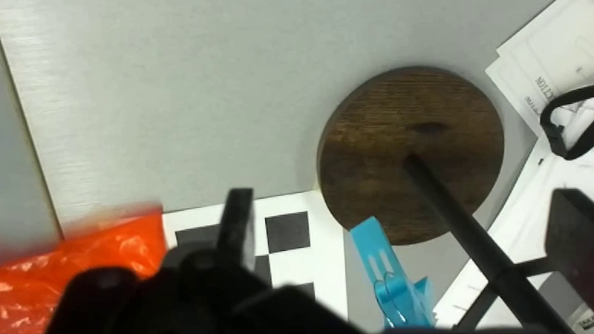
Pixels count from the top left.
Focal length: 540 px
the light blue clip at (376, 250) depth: 0.377 m
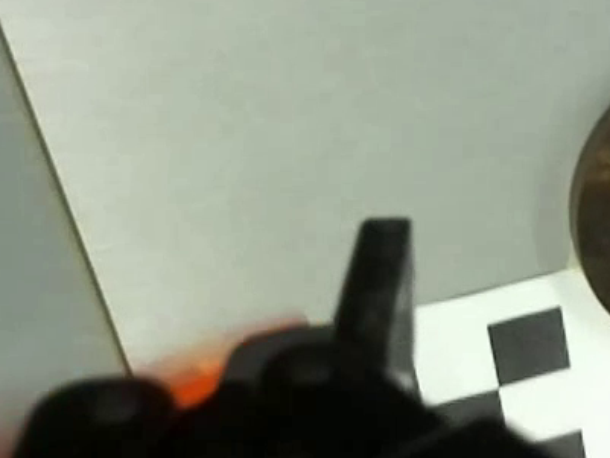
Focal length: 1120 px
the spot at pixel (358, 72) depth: 0.509 m
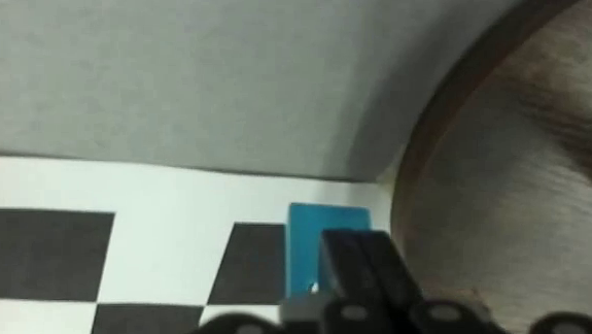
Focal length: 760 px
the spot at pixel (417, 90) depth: 0.245 m
